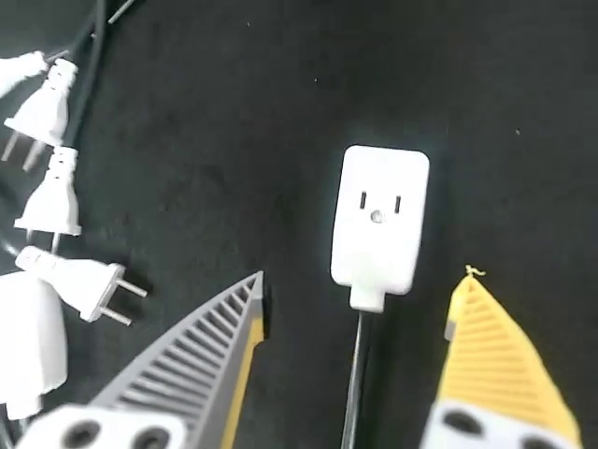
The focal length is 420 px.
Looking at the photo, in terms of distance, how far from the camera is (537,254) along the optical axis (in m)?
0.160

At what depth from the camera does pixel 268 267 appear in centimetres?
17.6

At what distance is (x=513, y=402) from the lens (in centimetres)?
8.0

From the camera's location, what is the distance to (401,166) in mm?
151

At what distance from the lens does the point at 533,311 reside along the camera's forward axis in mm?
158

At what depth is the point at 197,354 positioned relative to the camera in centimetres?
9.3

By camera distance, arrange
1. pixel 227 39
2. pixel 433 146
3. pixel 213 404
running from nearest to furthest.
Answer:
1. pixel 213 404
2. pixel 433 146
3. pixel 227 39

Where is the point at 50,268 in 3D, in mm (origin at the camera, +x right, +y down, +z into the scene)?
(-97, 20, 174)

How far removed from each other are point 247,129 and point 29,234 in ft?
0.351

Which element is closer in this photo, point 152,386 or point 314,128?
point 152,386

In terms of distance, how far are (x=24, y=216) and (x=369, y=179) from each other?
147 millimetres

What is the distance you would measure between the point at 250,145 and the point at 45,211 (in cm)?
9.1

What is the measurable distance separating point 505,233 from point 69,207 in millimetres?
178

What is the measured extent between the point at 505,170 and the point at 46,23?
0.226 meters

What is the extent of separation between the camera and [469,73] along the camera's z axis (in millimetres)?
174

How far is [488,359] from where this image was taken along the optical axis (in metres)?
0.092

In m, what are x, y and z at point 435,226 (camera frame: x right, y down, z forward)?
(0.058, 0.003, 0.168)

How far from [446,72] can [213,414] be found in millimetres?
157

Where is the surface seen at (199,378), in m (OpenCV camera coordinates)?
(-0.018, 0.032, 0.087)

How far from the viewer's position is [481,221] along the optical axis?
16.5cm

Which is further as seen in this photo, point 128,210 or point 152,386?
point 128,210

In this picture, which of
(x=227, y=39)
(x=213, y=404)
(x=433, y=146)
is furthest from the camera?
(x=227, y=39)

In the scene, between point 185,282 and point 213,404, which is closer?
point 213,404
